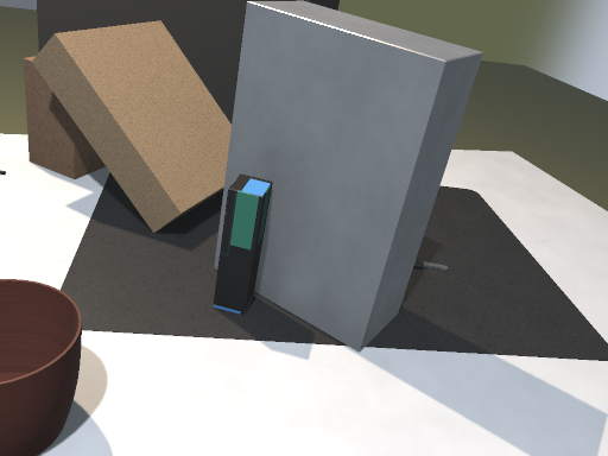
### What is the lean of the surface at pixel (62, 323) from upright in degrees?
3

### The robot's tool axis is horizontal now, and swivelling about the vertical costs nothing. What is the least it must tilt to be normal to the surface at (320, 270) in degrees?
0

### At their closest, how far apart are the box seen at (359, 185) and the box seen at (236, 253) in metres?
0.005

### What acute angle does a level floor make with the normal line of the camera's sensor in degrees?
28

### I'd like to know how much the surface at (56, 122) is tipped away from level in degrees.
90

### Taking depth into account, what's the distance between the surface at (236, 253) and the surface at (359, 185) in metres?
0.120

